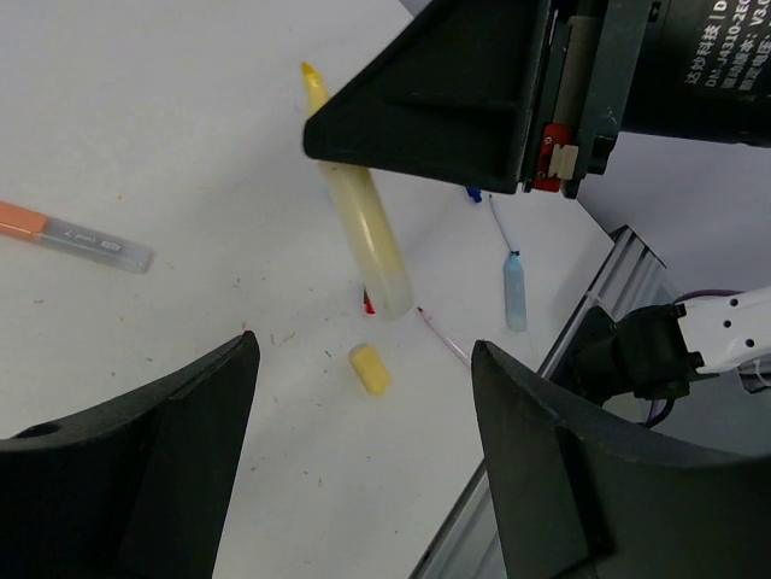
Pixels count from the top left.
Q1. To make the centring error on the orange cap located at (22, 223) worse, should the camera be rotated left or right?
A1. Right

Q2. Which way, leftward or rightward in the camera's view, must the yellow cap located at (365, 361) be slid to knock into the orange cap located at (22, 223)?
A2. Leftward

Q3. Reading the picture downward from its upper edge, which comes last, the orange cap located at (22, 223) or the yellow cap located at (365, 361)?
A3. The yellow cap

